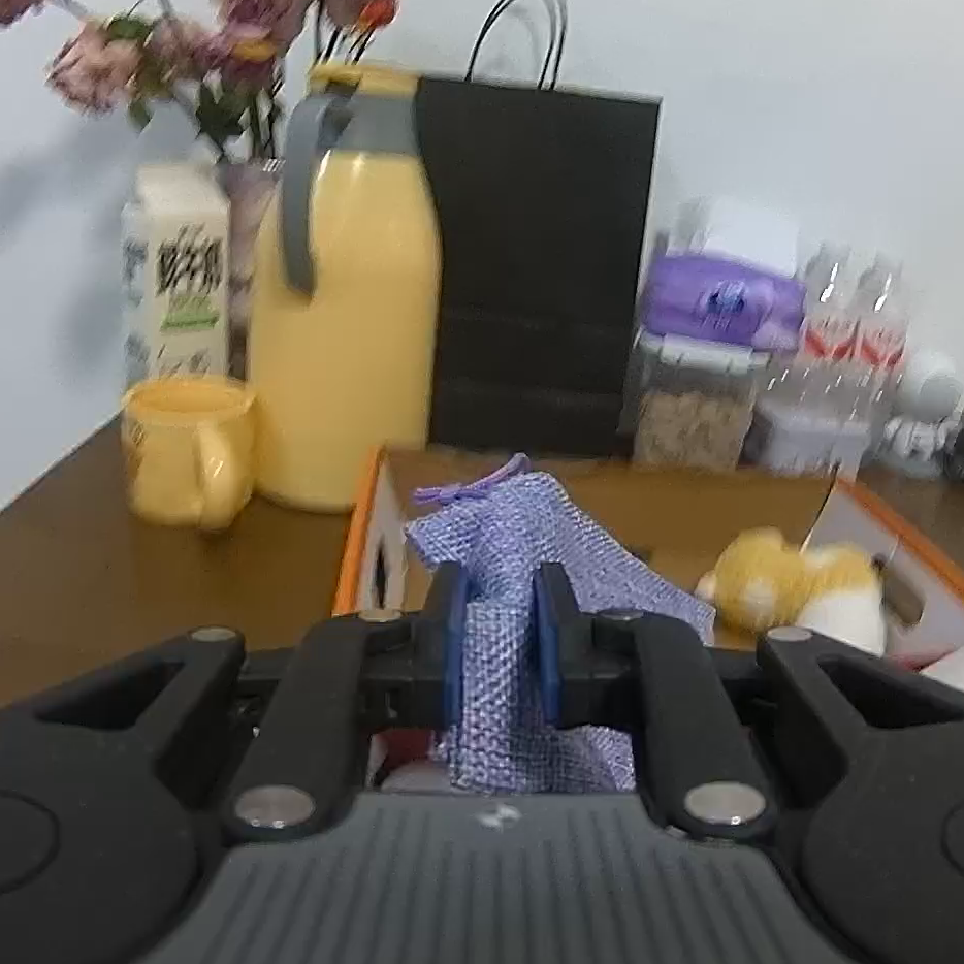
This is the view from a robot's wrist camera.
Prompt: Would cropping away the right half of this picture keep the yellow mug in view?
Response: yes

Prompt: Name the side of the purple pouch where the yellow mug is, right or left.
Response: left

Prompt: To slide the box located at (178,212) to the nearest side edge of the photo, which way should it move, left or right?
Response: left

